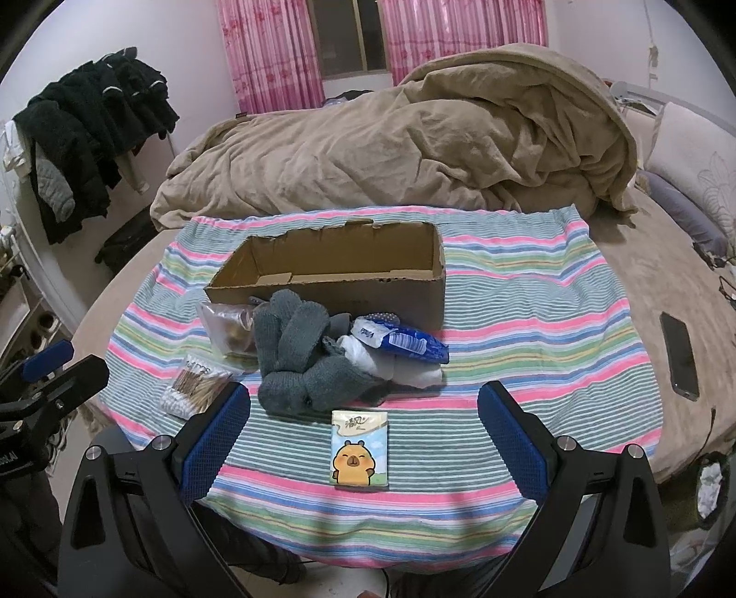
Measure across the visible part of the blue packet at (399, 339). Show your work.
True size ≈ 8.4 cm
Endpoints: (352, 327), (448, 352)
Size in pixels = √((448 - 352)² + (352 - 327)²) = 99 px
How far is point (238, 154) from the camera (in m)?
0.609
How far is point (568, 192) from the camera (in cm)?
44.6
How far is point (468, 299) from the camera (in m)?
0.322
